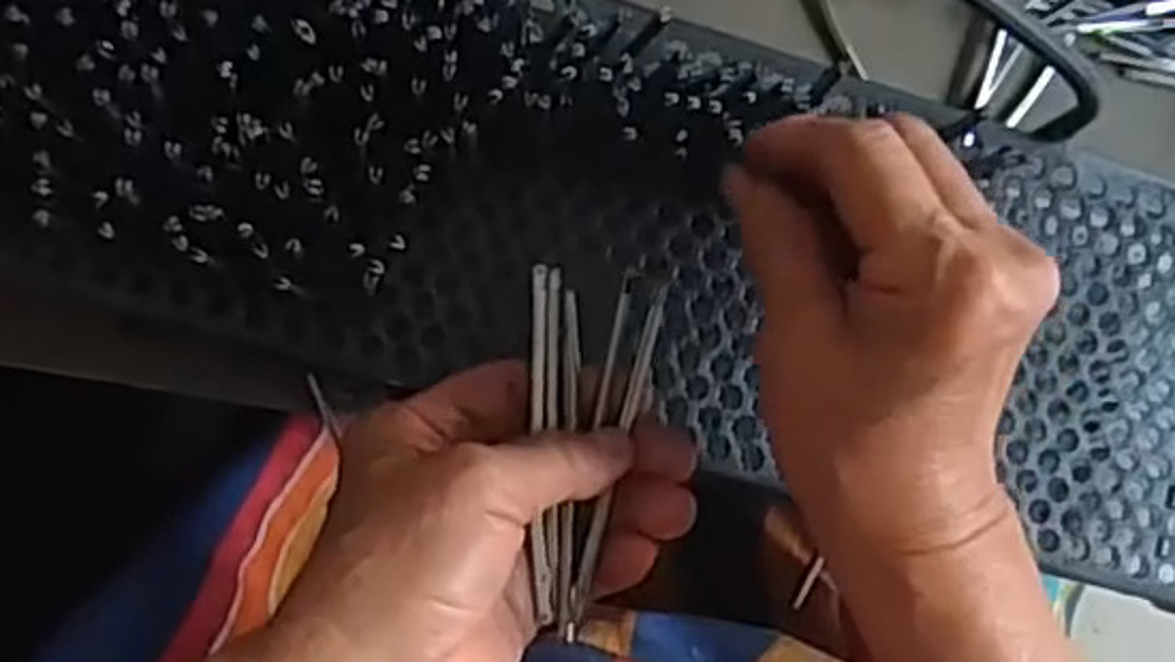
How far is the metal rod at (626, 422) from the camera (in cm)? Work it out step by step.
Edge pixels: (664, 283), (575, 616)
Physical size ≈ 10.4 cm
Size in pixels = √((664 − 575)² + (616 − 283)²) = 345 px
Focal length ≈ 1190 px
Depth = focal length × physical size ÷ size in pixels = 1190 × 10.4 ÷ 345 = 35.9 cm
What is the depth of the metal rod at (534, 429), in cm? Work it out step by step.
Edge pixels: (537, 264), (541, 622)
Physical size ≈ 10.8 cm
Size in pixels = √((541 − 537)² + (622 − 264)²) = 358 px
Depth = focal length × physical size ÷ size in pixels = 1190 × 10.8 ÷ 358 = 35.9 cm
